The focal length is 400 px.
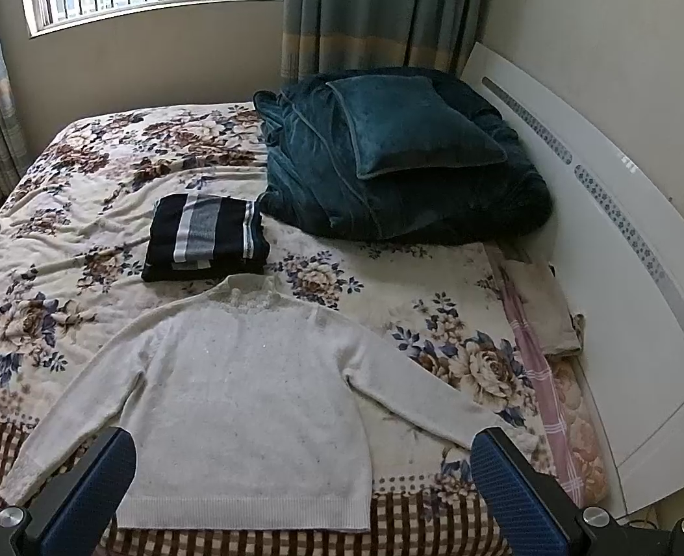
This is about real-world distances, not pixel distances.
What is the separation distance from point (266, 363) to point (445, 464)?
43.9 cm

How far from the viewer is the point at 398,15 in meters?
1.61

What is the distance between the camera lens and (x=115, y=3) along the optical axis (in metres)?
1.58

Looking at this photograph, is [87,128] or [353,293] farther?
[87,128]

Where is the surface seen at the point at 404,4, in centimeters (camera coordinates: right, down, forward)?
(32.1, -129.7, 156.6)

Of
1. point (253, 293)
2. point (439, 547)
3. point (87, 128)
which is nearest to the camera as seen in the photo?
point (439, 547)

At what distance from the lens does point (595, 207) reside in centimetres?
99.6

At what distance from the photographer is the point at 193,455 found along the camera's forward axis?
0.66 meters

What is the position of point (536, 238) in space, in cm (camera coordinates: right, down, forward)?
(66.5, -14.4, 125.2)

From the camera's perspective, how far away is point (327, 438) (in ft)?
2.44

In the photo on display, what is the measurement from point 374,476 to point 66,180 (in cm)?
146.4

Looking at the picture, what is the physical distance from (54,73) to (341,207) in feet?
6.40

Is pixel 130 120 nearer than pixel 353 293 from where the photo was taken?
No

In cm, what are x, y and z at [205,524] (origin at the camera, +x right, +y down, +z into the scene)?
(-23.3, 42.9, 57.6)

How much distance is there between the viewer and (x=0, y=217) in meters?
1.10

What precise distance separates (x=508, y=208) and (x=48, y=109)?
2.43m

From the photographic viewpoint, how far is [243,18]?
1631 millimetres

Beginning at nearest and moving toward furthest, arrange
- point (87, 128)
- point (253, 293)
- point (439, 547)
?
point (439, 547) < point (253, 293) < point (87, 128)

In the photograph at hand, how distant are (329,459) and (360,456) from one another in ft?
0.21

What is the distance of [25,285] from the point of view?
0.87 metres

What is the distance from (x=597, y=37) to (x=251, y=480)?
60.19 inches

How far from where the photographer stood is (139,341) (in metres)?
0.82

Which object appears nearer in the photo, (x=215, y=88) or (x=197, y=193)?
(x=197, y=193)
